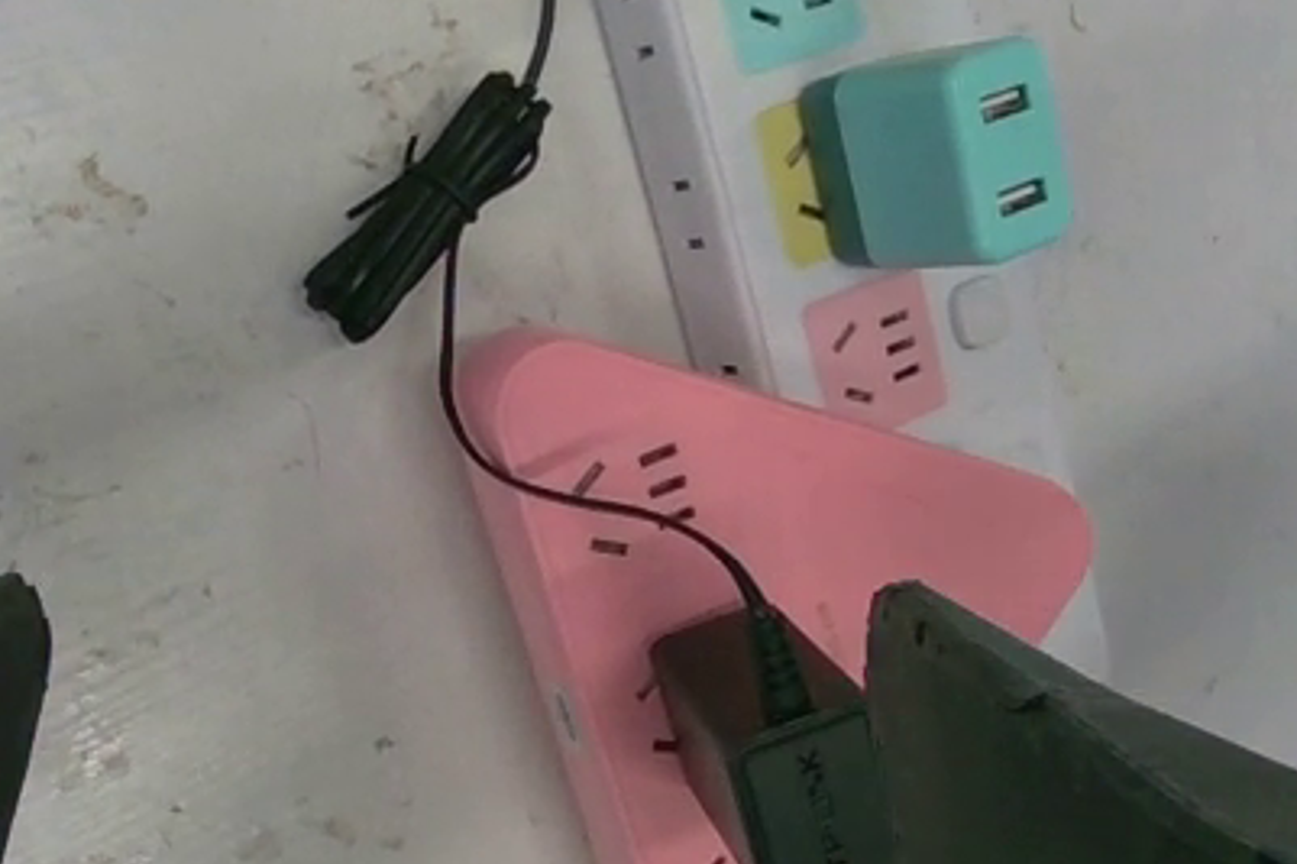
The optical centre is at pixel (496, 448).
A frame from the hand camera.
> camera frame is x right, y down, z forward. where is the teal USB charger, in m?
(0.083, -0.055, 0.264)
